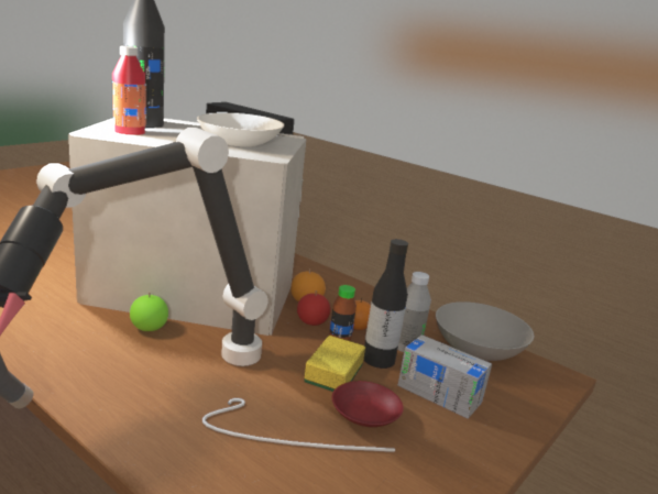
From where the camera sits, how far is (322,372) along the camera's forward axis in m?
0.982

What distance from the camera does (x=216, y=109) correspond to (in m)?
2.773

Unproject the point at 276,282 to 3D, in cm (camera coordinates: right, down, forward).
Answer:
(-9.7, 6.5, 109.8)

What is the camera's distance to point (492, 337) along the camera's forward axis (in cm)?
122.1

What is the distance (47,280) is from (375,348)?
70.4 centimetres

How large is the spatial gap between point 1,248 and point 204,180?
0.928ft

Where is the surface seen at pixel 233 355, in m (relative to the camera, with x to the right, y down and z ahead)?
(-0.163, 0.186, 1.012)

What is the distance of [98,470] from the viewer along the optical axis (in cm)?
78.1

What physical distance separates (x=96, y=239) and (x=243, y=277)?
33.4 cm

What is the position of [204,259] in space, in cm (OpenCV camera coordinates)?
(-23.0, 2.2, 109.0)

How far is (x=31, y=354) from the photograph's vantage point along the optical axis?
0.973m

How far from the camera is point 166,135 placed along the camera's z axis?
3.651ft

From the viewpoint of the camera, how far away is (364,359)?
1.088 meters

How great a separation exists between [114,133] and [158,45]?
0.614 ft

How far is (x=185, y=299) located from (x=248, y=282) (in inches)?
8.29

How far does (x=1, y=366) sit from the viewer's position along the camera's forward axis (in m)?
0.719

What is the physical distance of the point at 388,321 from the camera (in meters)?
1.040

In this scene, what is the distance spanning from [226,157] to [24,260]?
30.2 centimetres
